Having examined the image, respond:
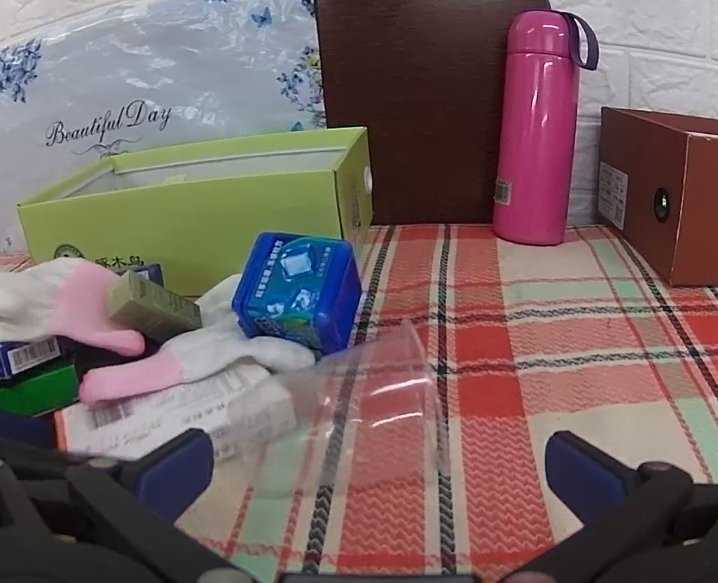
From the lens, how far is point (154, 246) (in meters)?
0.371

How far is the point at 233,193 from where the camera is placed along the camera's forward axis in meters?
0.342

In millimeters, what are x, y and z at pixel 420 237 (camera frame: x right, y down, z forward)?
(53, -46, 445)

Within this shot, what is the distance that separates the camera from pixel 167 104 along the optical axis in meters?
0.483

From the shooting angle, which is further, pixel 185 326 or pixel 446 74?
pixel 446 74

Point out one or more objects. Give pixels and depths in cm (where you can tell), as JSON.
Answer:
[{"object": "blue packet", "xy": [299, 291], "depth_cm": 27.6}, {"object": "open lime-green box", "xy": [208, 203], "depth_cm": 34.7}, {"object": "clear plastic cup", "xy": [376, 406]}, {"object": "pink bottle", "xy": [537, 133], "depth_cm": 39.3}]

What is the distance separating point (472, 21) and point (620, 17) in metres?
0.155

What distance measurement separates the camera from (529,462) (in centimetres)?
21.7

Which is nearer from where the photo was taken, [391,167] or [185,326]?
[185,326]

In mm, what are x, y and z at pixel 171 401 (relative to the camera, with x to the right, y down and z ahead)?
(-94, 55, 247)

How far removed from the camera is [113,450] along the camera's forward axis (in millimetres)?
216

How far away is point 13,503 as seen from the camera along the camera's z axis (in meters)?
0.064

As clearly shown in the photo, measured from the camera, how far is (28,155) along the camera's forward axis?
522 mm

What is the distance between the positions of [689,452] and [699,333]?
0.113 metres

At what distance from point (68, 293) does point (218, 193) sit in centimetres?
12.2

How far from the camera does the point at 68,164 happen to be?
0.523m

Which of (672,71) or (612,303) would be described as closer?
(612,303)

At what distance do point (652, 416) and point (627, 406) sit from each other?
0.049ft
